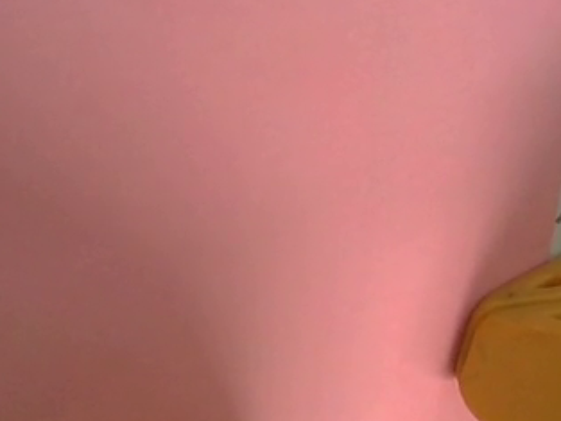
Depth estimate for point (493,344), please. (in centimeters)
10.7
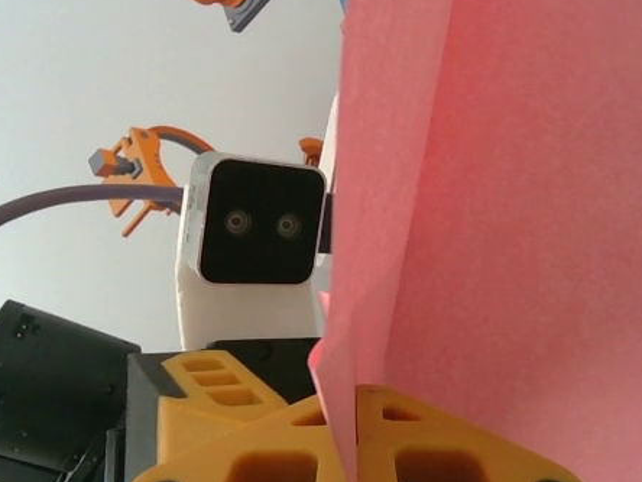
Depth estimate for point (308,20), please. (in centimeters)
72.9
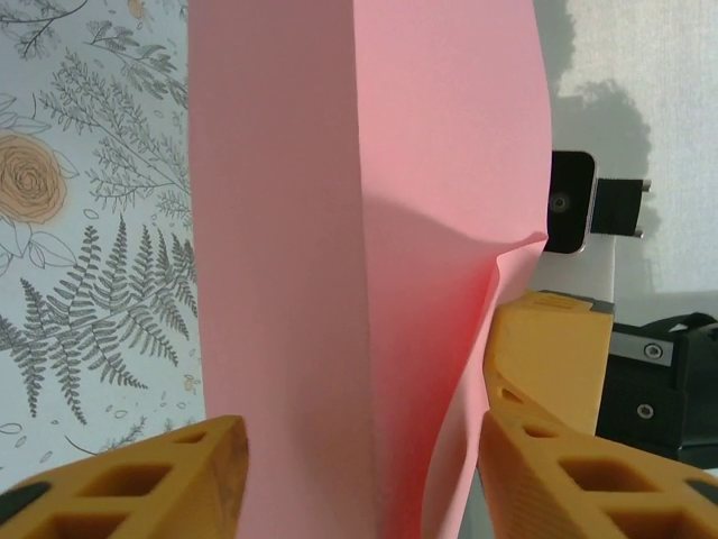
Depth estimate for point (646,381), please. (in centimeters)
15.4
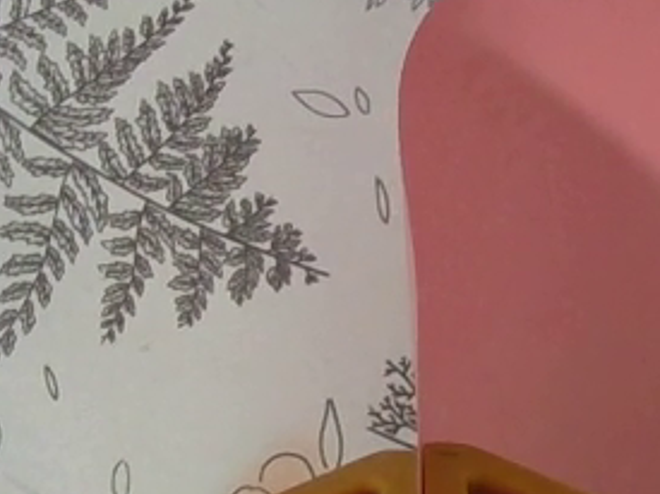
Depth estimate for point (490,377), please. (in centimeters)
12.2
